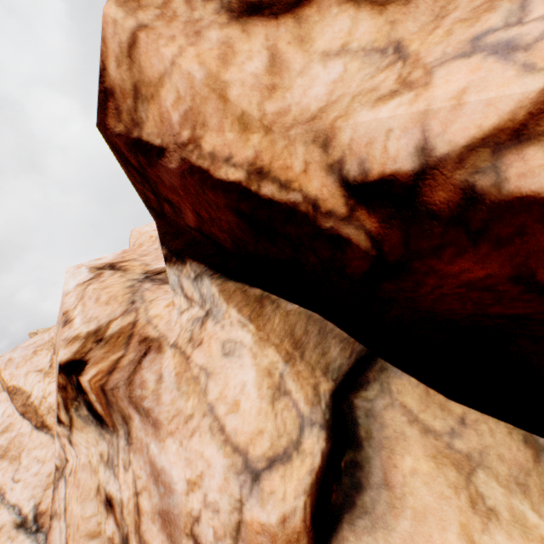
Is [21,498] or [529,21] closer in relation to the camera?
[529,21]

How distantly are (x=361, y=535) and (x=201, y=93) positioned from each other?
213 inches

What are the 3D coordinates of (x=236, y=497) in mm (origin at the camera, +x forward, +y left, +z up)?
(2914, 378, -2418)

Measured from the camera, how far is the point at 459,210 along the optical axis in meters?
2.36

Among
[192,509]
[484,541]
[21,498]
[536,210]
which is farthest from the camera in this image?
[21,498]

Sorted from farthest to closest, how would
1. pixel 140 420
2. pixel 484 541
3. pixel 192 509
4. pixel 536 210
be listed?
pixel 140 420
pixel 192 509
pixel 484 541
pixel 536 210

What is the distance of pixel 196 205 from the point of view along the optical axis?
160 inches

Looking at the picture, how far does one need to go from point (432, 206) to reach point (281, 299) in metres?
2.57

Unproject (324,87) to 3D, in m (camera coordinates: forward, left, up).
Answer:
(3.10, -0.60, 2.10)

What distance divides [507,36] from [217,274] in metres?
4.31

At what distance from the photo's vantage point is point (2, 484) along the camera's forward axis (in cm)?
1238

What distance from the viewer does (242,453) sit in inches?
121

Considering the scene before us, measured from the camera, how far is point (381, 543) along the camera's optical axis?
2.96 metres

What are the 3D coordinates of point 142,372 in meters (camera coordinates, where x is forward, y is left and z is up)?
(4.40, 2.10, -1.63)

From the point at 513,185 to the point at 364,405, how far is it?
325 cm

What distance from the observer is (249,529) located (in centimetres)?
279

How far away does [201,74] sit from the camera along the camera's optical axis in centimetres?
321

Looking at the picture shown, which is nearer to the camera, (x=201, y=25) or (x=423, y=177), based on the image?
(x=423, y=177)

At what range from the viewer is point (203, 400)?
3.66m

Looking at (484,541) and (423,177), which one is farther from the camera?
(484,541)

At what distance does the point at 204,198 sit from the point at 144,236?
73.7 ft

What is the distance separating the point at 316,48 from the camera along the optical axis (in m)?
3.17

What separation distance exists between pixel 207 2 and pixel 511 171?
147 inches
